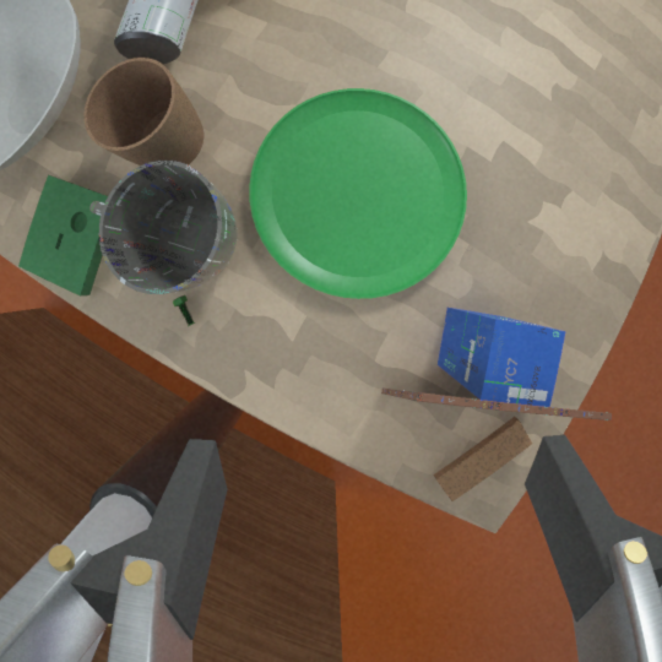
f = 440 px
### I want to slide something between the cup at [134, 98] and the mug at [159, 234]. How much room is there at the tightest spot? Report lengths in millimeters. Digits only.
13

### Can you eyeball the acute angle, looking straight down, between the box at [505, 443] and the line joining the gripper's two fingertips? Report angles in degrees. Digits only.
36

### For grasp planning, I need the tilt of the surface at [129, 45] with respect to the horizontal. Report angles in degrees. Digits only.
90

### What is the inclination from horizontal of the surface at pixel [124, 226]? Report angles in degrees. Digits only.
87

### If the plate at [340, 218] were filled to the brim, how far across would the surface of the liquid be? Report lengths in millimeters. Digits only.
185

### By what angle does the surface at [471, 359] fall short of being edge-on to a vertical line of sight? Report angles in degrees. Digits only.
0

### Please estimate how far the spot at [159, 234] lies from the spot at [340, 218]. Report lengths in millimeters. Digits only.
165

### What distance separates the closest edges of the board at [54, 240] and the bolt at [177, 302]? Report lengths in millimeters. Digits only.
88

